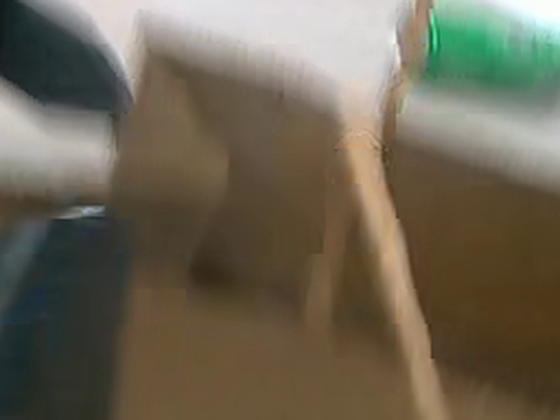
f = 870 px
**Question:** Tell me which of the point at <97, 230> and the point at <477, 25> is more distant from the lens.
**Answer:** point at <477, 25>

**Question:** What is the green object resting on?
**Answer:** It appears to be on a white surface.

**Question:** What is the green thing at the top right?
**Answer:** It is a shiny green object, possibly a can or bottle, but it is too blurry to be sure.

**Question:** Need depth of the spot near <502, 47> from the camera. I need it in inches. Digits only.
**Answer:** 23.0

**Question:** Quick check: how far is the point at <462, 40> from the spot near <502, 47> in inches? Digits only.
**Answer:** 1.2

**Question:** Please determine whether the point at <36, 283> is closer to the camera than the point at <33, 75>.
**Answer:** Yes.

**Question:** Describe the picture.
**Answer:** A very blurry, tilted view shows white surfaces with brown sides, a light tan pole-like shape, a green object at the top right and dark shapes on the left.

